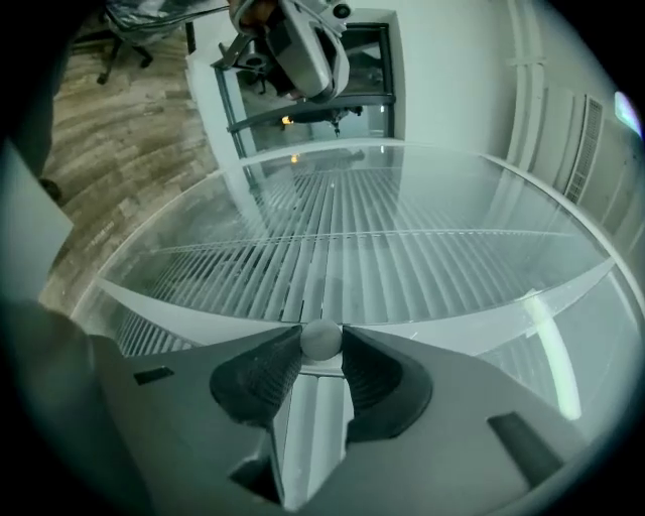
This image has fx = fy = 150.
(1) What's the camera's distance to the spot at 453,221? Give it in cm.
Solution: 24.5
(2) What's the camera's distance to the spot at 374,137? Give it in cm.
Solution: 137.6
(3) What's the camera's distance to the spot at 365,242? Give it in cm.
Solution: 23.0
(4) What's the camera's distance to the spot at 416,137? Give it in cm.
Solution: 107.9
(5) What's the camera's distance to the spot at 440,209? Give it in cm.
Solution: 28.0
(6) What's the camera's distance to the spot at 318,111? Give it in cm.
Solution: 124.7
